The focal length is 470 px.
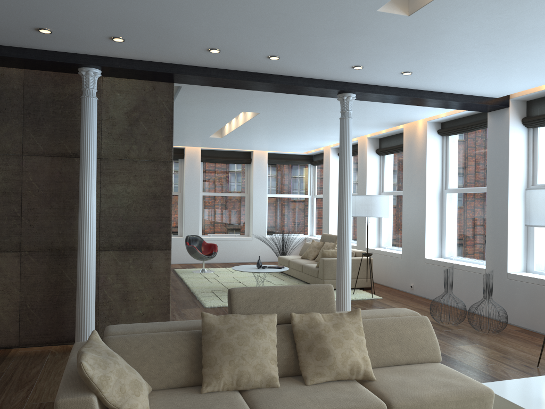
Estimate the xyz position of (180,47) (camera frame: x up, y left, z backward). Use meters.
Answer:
(1.48, 0.87, -4.44)

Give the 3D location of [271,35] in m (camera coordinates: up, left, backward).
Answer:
(1.47, 0.01, -4.11)

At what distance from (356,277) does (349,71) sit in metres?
4.52

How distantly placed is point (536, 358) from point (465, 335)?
917 mm

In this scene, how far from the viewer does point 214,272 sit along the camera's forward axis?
10.5 metres

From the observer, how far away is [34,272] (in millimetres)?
4949

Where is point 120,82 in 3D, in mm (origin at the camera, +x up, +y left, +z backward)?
(1348, 1677, -5210)

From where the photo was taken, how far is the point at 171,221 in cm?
538

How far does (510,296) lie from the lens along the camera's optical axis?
20.5 feet

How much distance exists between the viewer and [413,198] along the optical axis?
8352 millimetres

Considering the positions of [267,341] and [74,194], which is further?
[74,194]

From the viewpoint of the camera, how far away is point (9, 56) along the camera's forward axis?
4.49 metres

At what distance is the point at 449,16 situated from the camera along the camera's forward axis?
11.9 feet

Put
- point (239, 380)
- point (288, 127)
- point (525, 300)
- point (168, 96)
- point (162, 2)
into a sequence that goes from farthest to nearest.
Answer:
point (288, 127) > point (525, 300) > point (168, 96) > point (162, 2) > point (239, 380)

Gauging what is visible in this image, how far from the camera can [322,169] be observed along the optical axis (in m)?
13.1

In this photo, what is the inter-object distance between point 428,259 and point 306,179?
610 cm

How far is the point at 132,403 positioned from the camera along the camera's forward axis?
2.39 meters

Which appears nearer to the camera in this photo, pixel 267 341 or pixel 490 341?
pixel 267 341

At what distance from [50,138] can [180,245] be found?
734 cm

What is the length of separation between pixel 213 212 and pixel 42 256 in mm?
7792

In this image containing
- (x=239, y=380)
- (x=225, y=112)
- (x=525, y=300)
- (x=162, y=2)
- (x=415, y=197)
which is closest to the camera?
(x=239, y=380)

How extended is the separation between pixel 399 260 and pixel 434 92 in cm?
374

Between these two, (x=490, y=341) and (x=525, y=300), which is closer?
(x=490, y=341)
